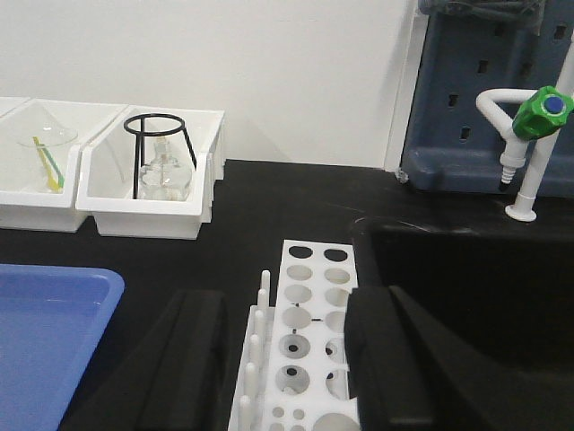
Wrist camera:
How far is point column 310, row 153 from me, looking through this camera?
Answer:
82.7 centimeters
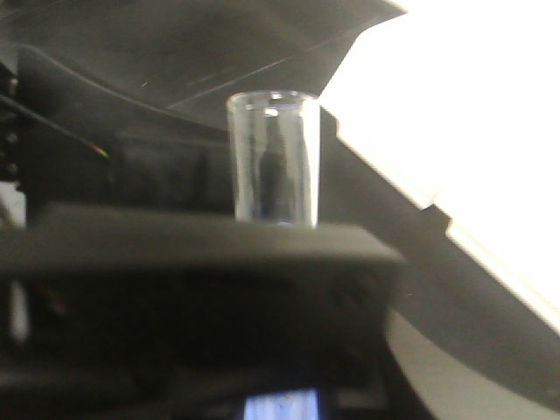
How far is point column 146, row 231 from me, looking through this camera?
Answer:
6.2 centimeters
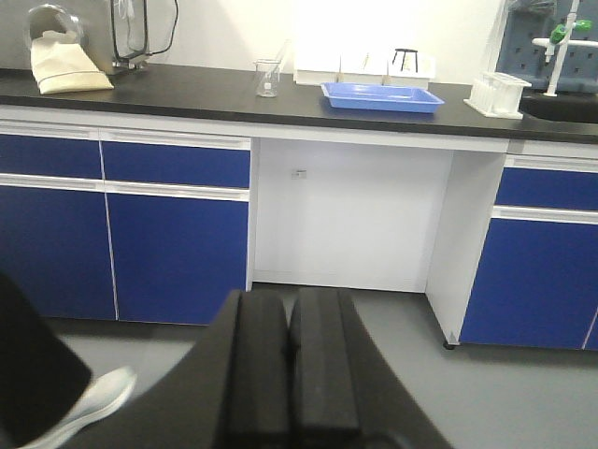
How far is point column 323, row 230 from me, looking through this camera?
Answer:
168.7 centimeters
